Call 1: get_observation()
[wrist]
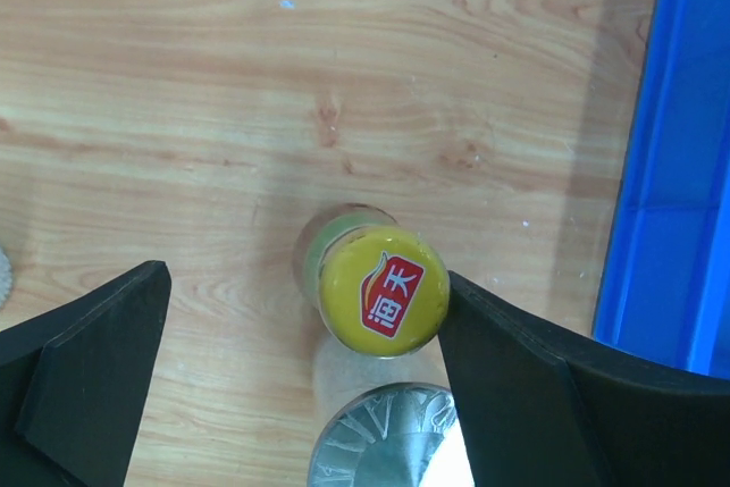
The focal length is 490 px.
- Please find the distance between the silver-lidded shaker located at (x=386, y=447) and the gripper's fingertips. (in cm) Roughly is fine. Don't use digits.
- six centimetres
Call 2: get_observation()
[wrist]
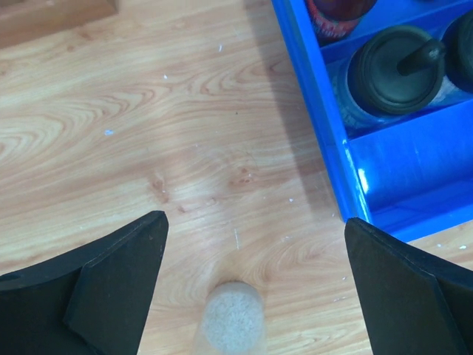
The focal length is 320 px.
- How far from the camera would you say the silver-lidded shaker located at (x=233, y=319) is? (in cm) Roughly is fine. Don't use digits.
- thirty-one centimetres
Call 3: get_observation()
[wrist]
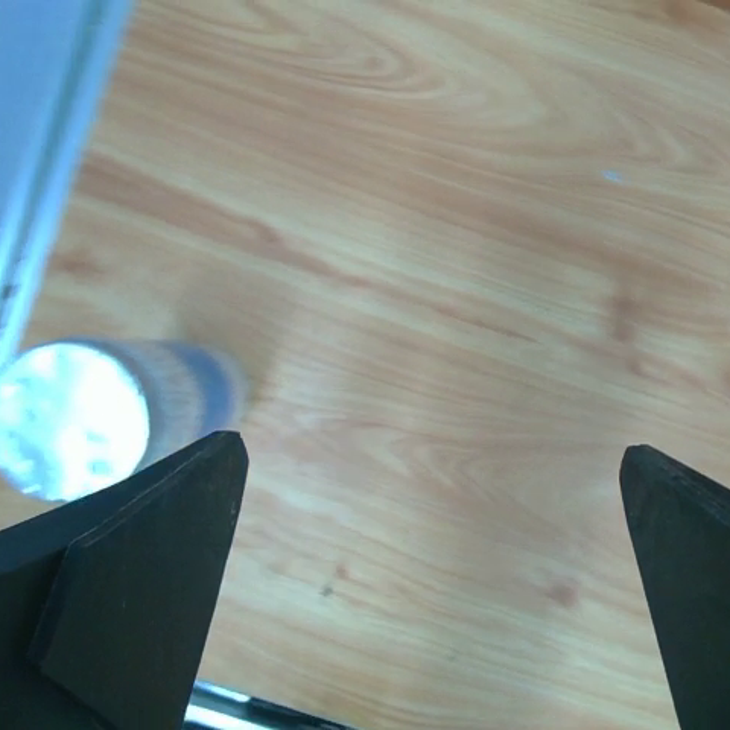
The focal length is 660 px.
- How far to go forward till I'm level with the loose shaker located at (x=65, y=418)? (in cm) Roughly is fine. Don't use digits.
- five centimetres
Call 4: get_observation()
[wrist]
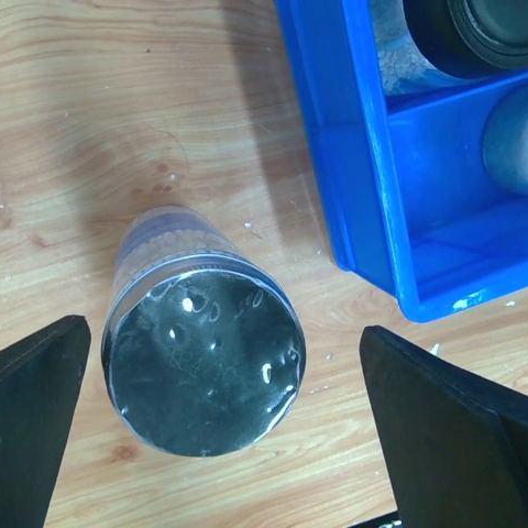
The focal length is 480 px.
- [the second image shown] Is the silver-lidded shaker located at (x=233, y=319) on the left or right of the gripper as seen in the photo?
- left
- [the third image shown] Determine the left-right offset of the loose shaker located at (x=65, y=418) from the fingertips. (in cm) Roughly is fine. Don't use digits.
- left by thirteen centimetres
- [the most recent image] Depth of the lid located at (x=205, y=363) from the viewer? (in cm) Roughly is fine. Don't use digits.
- thirteen centimetres
